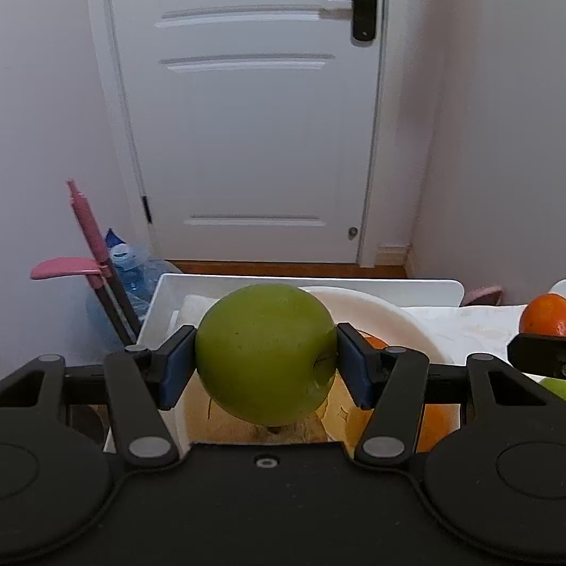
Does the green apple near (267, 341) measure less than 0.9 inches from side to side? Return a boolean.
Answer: False
